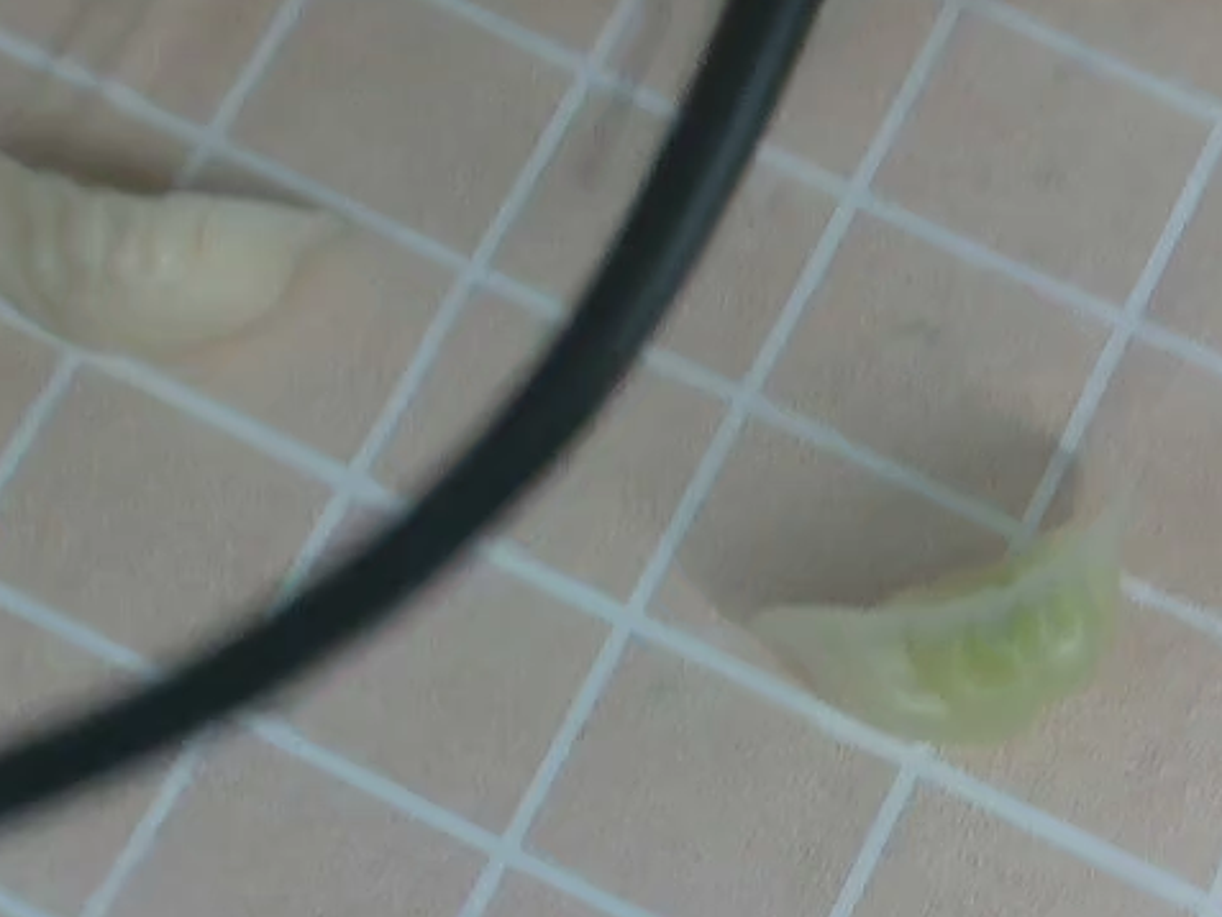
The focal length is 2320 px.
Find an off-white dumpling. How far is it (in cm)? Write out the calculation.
Location: (144, 277)
Edges: (122, 351), (152, 195)
Size in the image = √((152 - 122)² + (351 - 195)²) = 159 px
Physical size ≈ 2.7 cm
Depth = focal length × physical size / size in the image = 2320 × 2.7 / 159 = 39.4 cm
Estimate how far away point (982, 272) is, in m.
0.38
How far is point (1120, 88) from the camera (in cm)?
39.0
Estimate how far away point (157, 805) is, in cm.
35.1
